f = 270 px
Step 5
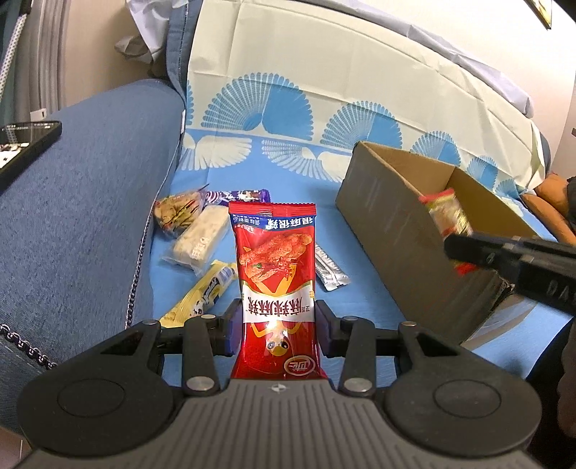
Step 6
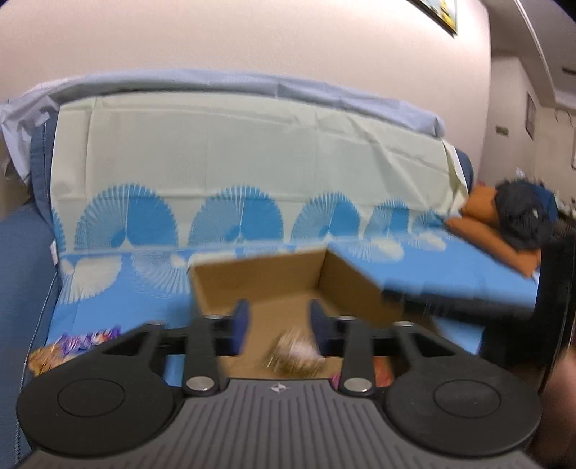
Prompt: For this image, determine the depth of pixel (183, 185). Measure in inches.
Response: About 24.5 inches

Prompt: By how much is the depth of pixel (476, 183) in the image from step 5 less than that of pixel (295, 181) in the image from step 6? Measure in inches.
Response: 12.6 inches

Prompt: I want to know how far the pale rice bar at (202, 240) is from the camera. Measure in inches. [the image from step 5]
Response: About 12.1 inches

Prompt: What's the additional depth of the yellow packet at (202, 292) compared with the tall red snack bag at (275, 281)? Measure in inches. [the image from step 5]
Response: About 3.1 inches

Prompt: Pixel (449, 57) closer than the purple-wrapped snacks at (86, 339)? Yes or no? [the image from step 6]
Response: No

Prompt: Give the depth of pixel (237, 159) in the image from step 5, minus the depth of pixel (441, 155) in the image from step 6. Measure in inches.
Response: -20.0 inches

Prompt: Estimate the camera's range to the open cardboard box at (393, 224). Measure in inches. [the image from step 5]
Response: About 13.3 inches

